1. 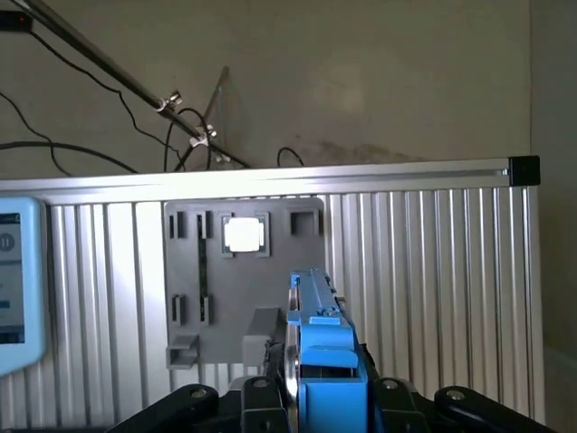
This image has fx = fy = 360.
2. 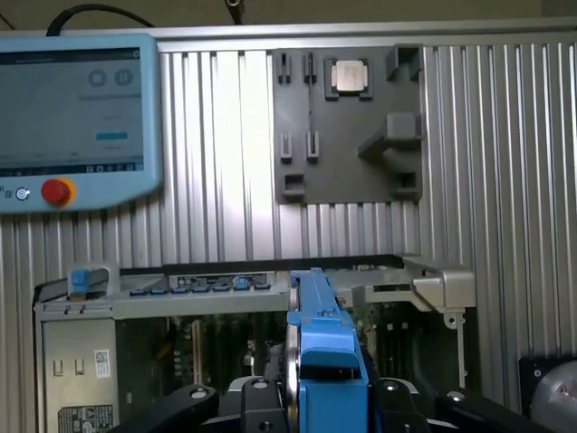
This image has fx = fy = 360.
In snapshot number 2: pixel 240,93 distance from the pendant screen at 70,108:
8.7 inches.
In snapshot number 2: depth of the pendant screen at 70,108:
18.1 inches.
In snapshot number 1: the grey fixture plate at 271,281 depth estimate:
18.4 inches.
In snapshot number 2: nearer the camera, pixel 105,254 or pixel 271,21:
Pixel 105,254.
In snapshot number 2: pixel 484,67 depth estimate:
20.2 inches.
